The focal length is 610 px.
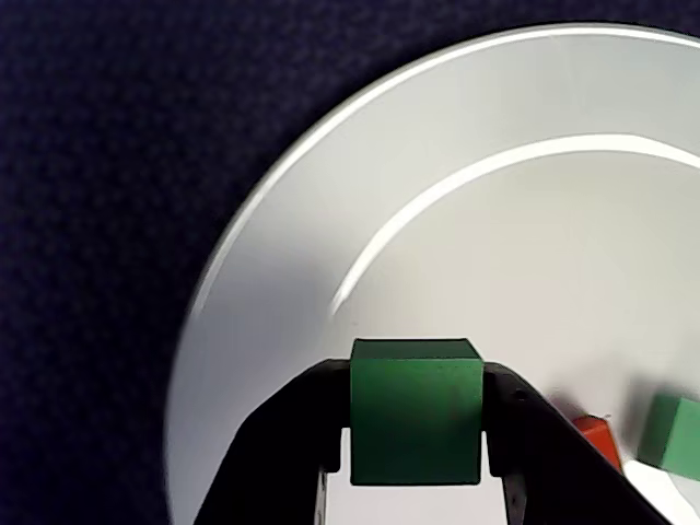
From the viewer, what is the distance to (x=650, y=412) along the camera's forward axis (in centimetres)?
16.9

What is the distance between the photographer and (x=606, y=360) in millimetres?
175

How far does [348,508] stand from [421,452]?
0.081m

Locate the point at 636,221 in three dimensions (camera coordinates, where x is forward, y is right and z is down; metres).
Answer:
(0.179, 0.078, -0.012)

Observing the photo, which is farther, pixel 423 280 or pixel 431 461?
pixel 423 280

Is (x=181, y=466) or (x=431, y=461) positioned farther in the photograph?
(x=181, y=466)

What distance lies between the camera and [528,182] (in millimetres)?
179

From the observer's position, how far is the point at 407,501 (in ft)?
0.554

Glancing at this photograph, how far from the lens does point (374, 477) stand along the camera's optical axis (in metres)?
0.103

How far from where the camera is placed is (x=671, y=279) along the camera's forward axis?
0.178m

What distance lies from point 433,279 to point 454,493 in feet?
0.217

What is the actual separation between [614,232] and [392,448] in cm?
11.1

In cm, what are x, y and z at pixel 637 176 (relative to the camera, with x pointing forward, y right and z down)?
(18.0, 7.9, -2.7)

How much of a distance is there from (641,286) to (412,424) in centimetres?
10.8

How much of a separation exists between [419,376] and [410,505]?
0.085 m

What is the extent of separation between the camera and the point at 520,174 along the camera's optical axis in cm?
17.9

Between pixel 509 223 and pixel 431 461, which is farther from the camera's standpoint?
pixel 509 223

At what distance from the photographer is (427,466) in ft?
0.336

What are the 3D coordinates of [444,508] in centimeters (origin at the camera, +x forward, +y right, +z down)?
(16.9, 1.6, 7.6)

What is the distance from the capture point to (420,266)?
0.175 metres

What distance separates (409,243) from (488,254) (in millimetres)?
23
